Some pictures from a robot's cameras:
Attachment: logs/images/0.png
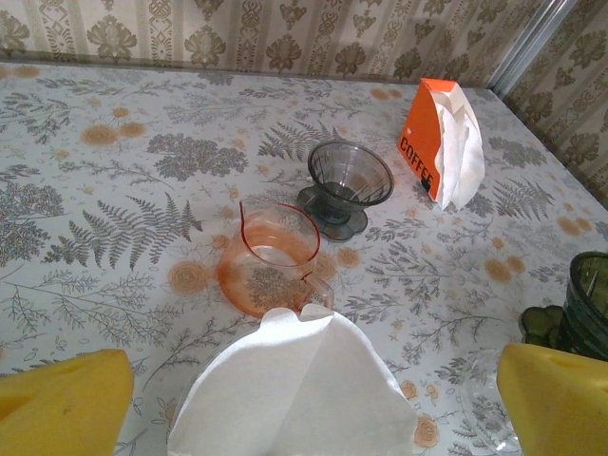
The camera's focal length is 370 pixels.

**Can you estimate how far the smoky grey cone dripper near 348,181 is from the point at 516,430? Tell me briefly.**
Around 39.3 centimetres, point to point.

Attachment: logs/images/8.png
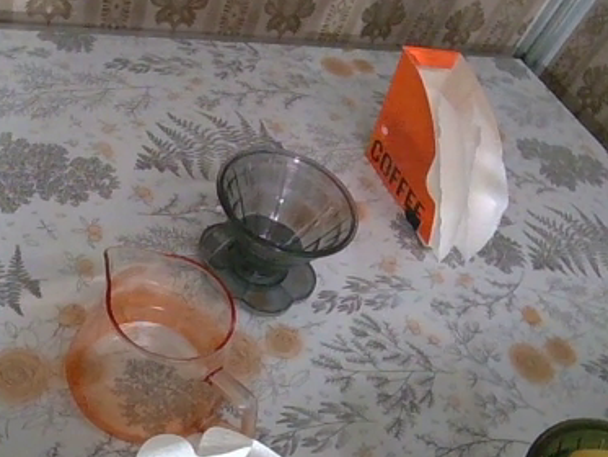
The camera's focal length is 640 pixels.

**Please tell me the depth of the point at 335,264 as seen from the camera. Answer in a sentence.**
The point at 335,264 sits about 54.5 centimetres away.

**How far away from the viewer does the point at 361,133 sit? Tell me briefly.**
Somewhere near 69.4 centimetres.

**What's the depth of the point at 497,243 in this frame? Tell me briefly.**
64.8 centimetres.

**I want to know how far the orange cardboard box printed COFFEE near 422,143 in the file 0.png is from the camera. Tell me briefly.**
Close to 55.5 centimetres.

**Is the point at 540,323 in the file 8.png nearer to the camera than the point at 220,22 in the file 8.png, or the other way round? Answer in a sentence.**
The point at 540,323 in the file 8.png is closer.

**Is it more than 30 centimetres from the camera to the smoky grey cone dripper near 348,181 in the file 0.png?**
Yes

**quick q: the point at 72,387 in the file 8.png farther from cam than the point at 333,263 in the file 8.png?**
No

